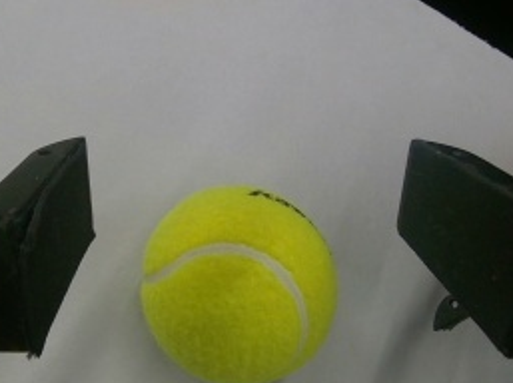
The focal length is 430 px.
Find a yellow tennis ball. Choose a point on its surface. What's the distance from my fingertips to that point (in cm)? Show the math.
Where the fingertips would meet: at (240, 167), depth ≈ 11.2 cm
Yellow tennis ball: at (238, 286), depth ≈ 12.4 cm
Forward = object depth - fingertip depth = 12.4 - 11.2 = 1.2 cm
Right of the fingertips ≈ 0.1 cm
Down from the fingertips ≈ 3.4 cm
Total distance = √(forward² + right² + down²) = √(1.2² + 0.1² + 3.4²) = 3.6 cm
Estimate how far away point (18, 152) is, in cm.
18.6
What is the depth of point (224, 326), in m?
0.12
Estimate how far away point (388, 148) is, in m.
0.24
